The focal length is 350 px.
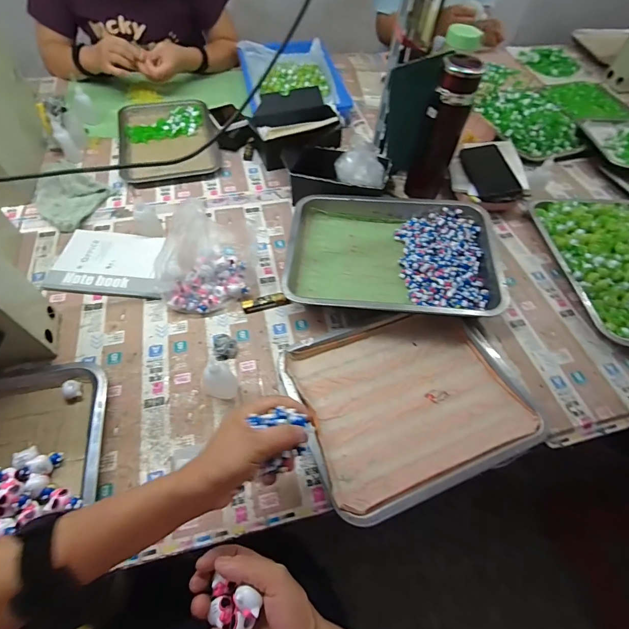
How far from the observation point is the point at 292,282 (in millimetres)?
582

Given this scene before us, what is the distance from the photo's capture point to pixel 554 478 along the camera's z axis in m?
0.90

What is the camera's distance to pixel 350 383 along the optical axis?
1.664 ft

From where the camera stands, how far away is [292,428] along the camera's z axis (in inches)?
13.38

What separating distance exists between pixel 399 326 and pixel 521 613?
92.0 centimetres

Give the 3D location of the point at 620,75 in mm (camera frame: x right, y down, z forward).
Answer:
(833, -647, 976)

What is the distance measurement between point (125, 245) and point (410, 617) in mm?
1197

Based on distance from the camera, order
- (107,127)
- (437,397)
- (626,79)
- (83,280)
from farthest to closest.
1. (626,79)
2. (107,127)
3. (83,280)
4. (437,397)

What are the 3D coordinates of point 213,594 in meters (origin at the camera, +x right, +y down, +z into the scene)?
(-0.091, 0.252, 0.300)

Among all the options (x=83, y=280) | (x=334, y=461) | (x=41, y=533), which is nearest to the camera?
(x=41, y=533)

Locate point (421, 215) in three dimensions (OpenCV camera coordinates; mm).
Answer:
(201, -182, 664)

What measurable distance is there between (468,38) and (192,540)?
100.7 cm

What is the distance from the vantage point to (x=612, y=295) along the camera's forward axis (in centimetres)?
54.6

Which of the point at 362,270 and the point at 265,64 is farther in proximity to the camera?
the point at 265,64

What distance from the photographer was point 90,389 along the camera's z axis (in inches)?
18.98

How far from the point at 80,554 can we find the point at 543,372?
572 mm

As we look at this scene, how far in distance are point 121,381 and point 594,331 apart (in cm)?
71.6

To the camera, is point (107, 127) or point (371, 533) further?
point (371, 533)

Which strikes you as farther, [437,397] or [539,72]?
[539,72]

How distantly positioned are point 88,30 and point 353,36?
1.61 meters

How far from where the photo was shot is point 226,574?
0.957 feet

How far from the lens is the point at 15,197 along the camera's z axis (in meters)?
0.67

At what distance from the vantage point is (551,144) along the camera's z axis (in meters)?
0.81
